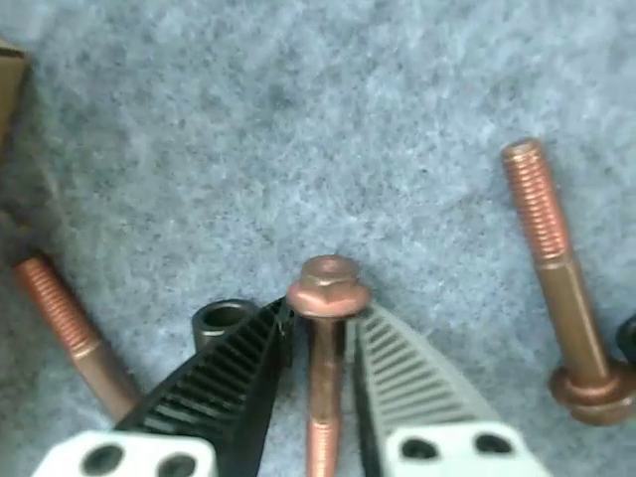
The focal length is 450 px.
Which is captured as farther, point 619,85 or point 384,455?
point 619,85

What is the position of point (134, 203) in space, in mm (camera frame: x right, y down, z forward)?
(-47, -9, 116)

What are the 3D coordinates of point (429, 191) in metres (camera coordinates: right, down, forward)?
(0.027, -0.011, 0.109)

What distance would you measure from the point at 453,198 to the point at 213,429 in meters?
0.07

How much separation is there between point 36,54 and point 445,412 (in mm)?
119

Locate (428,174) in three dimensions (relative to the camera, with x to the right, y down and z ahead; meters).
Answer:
(0.026, -0.015, 0.108)

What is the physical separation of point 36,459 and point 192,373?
97 millimetres

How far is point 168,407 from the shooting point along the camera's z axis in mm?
86

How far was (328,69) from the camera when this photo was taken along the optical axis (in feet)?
0.33

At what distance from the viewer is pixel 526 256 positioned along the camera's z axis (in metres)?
0.11

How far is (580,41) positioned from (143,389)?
0.474ft

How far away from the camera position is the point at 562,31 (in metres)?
0.10

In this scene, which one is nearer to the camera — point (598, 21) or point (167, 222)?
point (598, 21)

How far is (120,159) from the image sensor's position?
11.2 cm

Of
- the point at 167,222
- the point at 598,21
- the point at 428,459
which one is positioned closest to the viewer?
the point at 428,459

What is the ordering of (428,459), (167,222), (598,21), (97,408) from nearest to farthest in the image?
(428,459), (598,21), (167,222), (97,408)

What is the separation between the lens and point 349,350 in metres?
0.11

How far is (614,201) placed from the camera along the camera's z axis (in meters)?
0.11

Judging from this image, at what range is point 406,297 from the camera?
11.9cm

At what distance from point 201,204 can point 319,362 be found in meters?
0.05

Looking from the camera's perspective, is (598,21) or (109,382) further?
(109,382)

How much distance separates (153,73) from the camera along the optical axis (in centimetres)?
10.5

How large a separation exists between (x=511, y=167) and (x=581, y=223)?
25 mm
